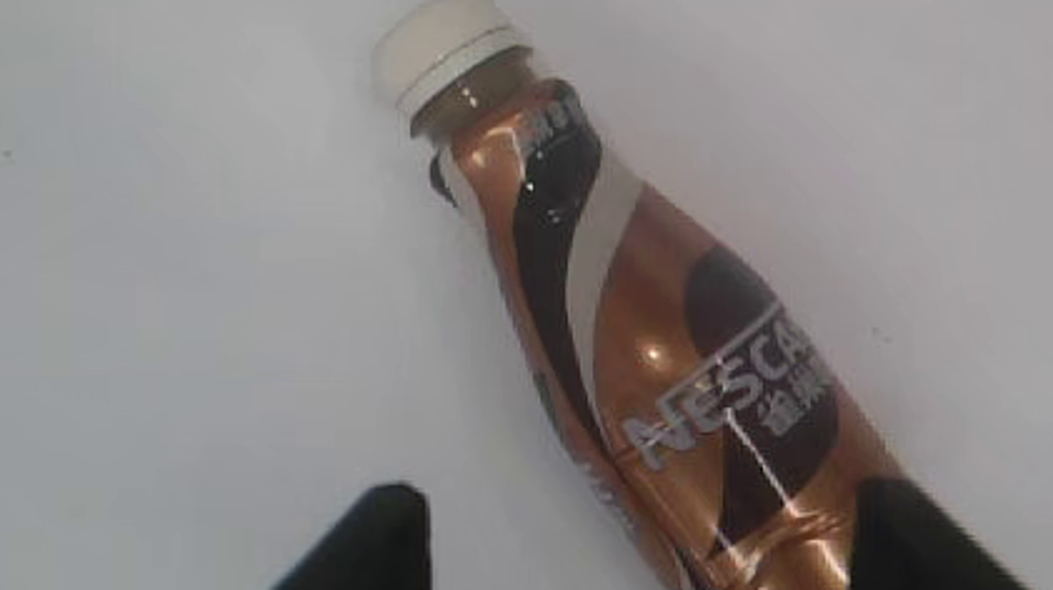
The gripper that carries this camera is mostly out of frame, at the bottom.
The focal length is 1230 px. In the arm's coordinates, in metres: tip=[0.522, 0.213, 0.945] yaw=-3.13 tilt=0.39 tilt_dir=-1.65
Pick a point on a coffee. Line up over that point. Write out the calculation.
Coffee: at (651, 426)
Going straight down, the gripper lands at: (606, 413)
Error right in the picture: about 0.009 m
Error up in the picture: about -0.002 m
Picture right, in the arm's axes = (cos(yaw), sin(yaw)) = (cos(-3.13), sin(-3.13)) = (-1.000, -0.012)
Picture up, in the arm's axes = (-sin(yaw), cos(yaw)) = (0.012, -1.000)
Move = error right * picture right + error up * picture up = 0.009 * (-1.000, -0.012) + (-0.002) * (0.012, -1.000) = (-0.009, 0.002) m
Goal = tip + move = (0.522, 0.213) + (-0.009, 0.002) = (0.513, 0.215) m
Distance to move = sqrt((-0.009)^2 + 0.002^2) = 0.009 m
Already lined up (within 0.02 m)? 0.009 < 0.02, so yes
